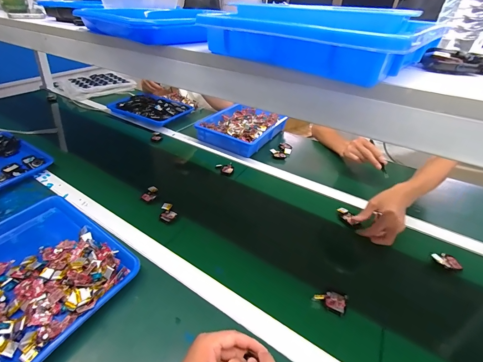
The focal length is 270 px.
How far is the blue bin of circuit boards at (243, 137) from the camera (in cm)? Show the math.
Edge pixels: (194, 127), (286, 118)
True size: about 37.2 cm
Size in pixels = sqrt((286 - 194)^2 + (127 - 118)^2) = 92 px
Depth = focal length * true size / size in pixels = 270 * 37.2 / 92 = 109.2 cm
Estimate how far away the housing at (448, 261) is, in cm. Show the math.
Edge pixels: (431, 254), (462, 269)
True size: about 7.5 cm
Size in pixels = sqrt((462 - 431)^2 + (269 - 254)^2) = 34 px
Depth = focal length * true size / size in pixels = 270 * 7.5 / 34 = 59.6 cm
